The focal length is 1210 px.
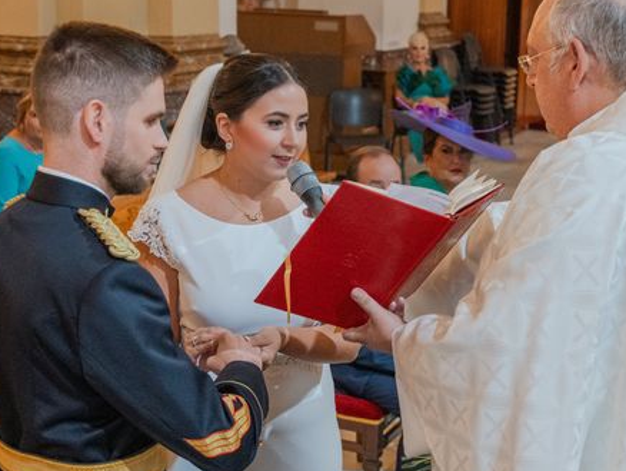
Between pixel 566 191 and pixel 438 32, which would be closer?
pixel 566 191

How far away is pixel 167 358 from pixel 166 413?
91mm

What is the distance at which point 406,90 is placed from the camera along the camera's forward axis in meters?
11.7

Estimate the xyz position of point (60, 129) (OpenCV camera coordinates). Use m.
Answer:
(-0.43, -0.18, 2.08)

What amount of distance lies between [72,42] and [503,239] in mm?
879

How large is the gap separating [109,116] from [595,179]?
90cm

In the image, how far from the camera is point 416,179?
513 centimetres

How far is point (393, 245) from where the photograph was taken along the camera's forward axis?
2413mm

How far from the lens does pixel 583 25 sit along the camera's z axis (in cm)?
233

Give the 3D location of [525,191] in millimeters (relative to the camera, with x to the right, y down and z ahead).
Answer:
(411, -86, 2330)

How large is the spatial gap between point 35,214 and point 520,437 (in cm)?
96

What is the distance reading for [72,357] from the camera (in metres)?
2.03

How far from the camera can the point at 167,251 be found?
2.87 m

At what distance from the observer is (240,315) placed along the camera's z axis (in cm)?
290

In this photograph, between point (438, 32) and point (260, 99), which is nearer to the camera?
point (260, 99)

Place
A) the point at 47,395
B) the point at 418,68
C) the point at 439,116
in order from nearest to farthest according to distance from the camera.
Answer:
the point at 47,395, the point at 439,116, the point at 418,68

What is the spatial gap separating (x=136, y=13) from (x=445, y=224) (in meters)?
6.13

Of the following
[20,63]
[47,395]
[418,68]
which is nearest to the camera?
[47,395]

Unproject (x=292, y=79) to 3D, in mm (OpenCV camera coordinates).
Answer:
(-50, -376, 2932)

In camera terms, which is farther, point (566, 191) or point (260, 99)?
point (260, 99)

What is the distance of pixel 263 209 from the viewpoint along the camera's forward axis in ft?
9.82

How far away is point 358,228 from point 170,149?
0.89m

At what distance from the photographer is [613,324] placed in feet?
7.39
